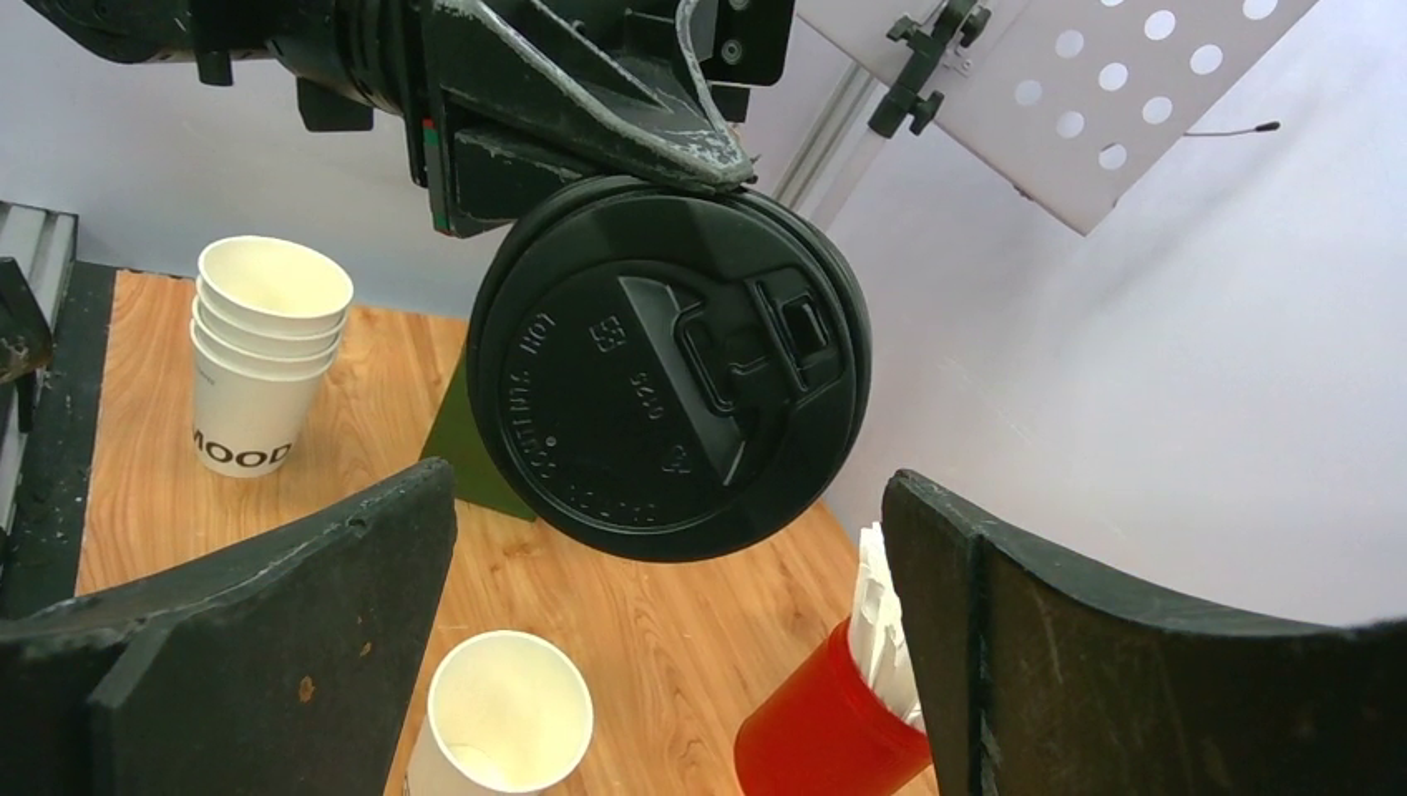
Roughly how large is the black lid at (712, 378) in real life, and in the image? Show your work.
True size ≈ 8.3 cm
Opposite edges: (470, 348), (865, 397)
Apparent size = sqrt((865 - 470)^2 + (397 - 348)^2) = 398 px
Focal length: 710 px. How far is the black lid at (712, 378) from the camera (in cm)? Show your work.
Depth = focal length * true size / apparent size = 710 * 8.3 / 398 = 14.8 cm
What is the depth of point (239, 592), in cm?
8.2
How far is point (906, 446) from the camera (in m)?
0.806
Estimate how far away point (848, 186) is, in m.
0.892
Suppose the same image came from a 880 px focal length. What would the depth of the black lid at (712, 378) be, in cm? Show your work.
Depth = focal length * true size / apparent size = 880 * 8.3 / 398 = 18.4 cm
